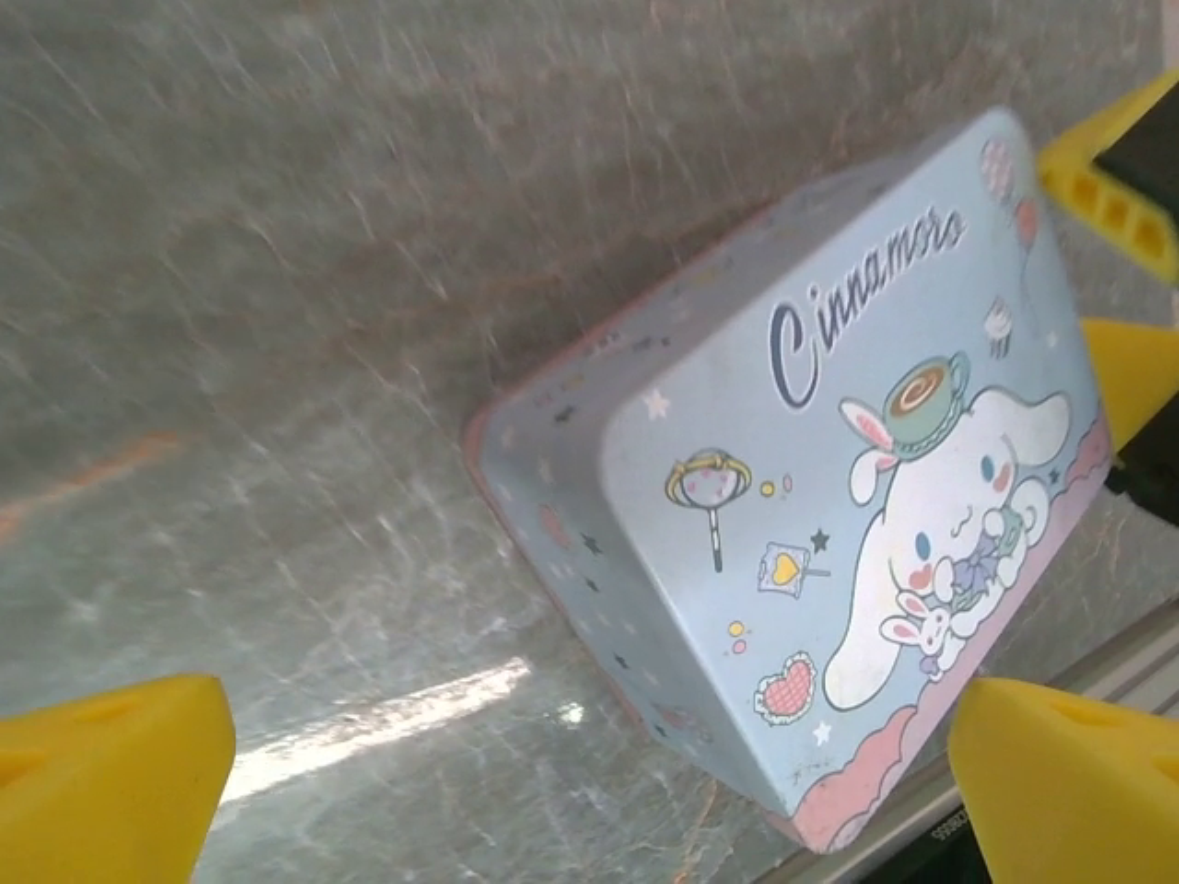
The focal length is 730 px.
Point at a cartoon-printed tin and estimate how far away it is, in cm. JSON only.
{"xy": [796, 483], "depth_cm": 16.1}
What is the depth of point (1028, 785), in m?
0.079
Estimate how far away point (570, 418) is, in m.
0.153
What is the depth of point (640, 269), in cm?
23.0
